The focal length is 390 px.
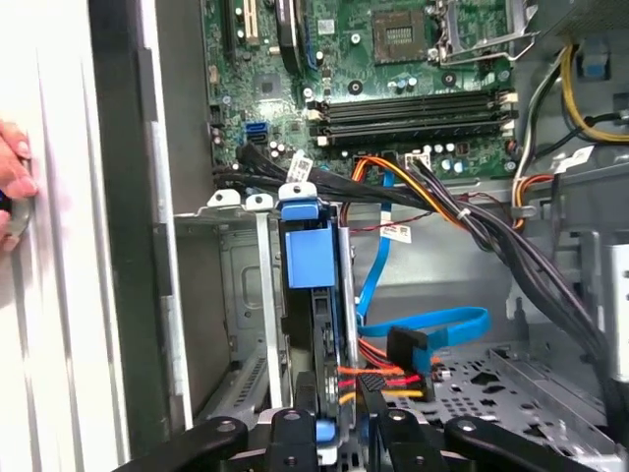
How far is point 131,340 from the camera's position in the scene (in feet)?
0.55

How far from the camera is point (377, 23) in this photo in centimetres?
31.1

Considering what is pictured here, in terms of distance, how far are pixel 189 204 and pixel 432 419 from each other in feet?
0.66

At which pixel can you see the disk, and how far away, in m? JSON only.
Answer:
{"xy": [313, 258], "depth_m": 0.179}

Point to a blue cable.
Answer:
[457,334]

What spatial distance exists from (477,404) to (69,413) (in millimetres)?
348

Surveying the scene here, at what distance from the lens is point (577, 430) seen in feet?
0.67

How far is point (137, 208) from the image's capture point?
6.50 inches

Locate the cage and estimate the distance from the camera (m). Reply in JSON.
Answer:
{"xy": [246, 294], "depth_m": 0.336}

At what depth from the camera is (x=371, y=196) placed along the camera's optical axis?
0.26 metres

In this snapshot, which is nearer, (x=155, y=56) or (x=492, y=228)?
(x=155, y=56)

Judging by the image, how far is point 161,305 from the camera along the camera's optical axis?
170mm

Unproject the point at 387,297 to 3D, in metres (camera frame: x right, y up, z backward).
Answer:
(0.065, -0.049, -0.336)

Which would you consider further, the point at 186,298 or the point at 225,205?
the point at 186,298

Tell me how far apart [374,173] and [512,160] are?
11.3cm

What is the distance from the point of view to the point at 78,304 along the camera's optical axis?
349mm

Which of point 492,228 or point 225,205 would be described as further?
point 492,228

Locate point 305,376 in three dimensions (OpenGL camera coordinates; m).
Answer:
(-0.003, -0.055, -0.158)

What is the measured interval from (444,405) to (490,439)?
162mm

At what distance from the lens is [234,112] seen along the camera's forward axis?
0.32 meters
